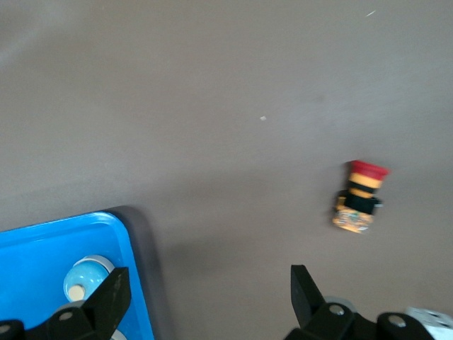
<question>how far in front of the tool tip is the blue tray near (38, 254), along the approach
(Unit: cm) Digits only.</question>
<answer>20.5</answer>
<question>Need the left-right offset of the blue tray wrt the fingertips. (Unit: cm) Digits only. Positive means right.</question>
<answer>-24.9</answer>
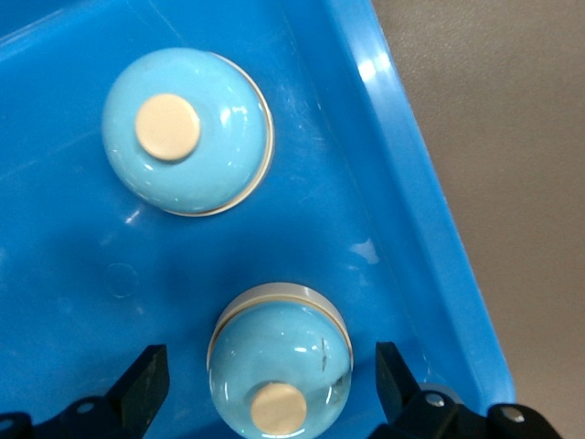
<question>Need the left-right offset of the tray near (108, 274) wrt the fingertips. (Unit: cm) Digits only. Use signs: + is right.</question>
<answer>-7.4</answer>
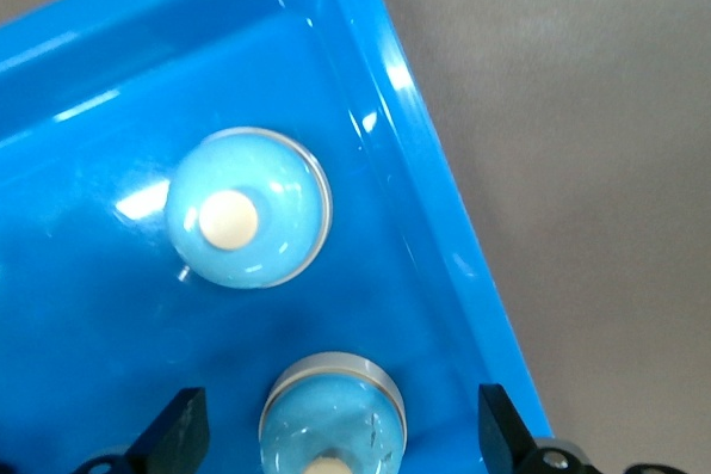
<question>Need the left-right offset of the tray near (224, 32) wrt the fingertips. (Unit: cm) Digits only. Count right as positive.</question>
<answer>-4.7</answer>
